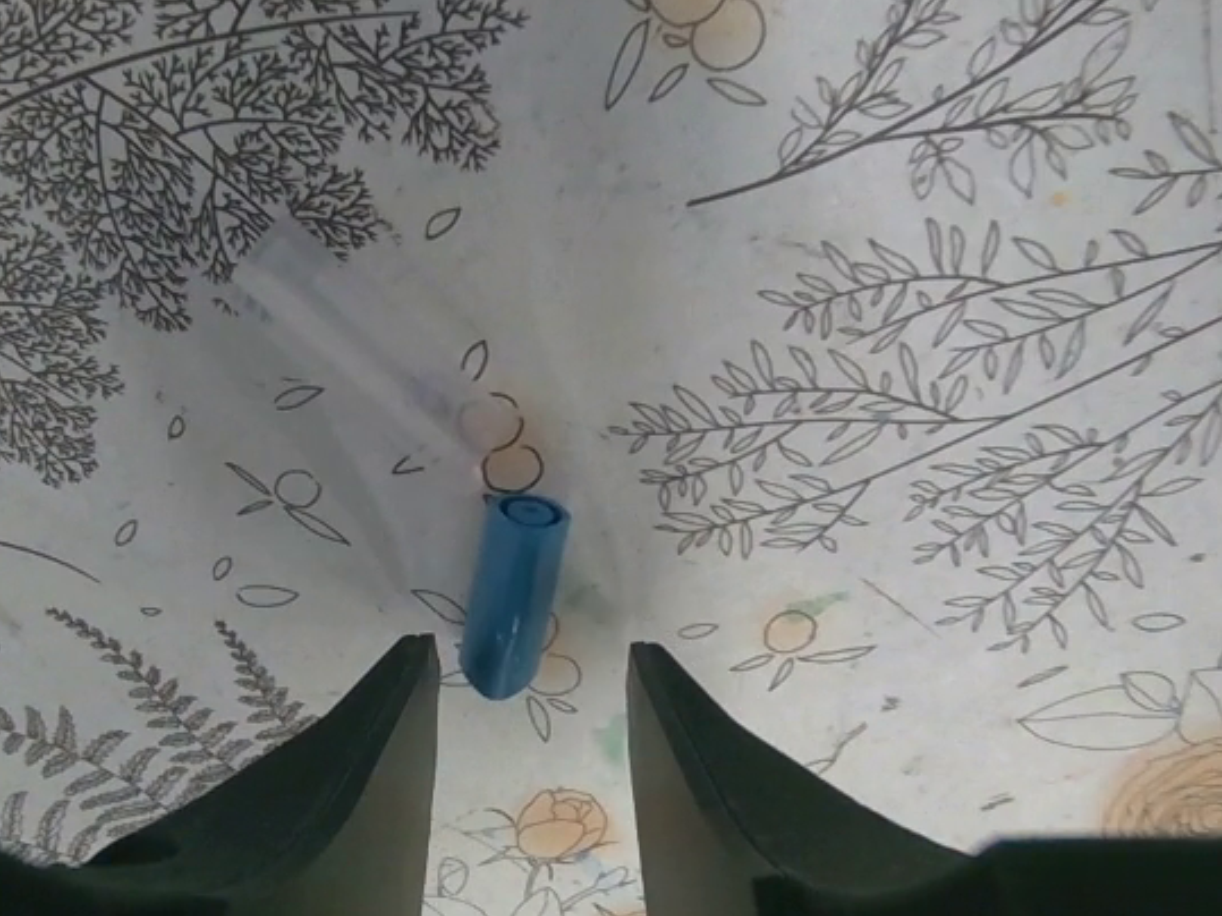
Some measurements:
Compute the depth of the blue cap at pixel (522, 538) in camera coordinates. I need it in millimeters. Around 141 millimeters.
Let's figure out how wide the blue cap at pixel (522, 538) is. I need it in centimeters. Looks like 1.2 centimeters.
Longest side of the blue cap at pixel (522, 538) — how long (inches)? My estimate is 1.3 inches.
